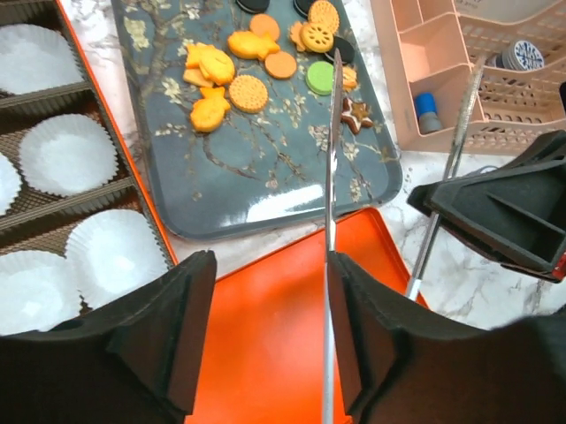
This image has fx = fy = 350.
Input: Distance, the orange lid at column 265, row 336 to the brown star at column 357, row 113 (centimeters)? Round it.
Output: 30 cm
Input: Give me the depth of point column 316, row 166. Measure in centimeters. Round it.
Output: 43 cm
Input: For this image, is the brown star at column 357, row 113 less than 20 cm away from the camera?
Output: no
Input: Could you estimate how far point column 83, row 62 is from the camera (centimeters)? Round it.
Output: 32 cm
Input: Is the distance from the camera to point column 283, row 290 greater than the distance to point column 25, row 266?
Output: yes
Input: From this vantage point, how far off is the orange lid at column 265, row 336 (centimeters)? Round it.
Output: 36 cm
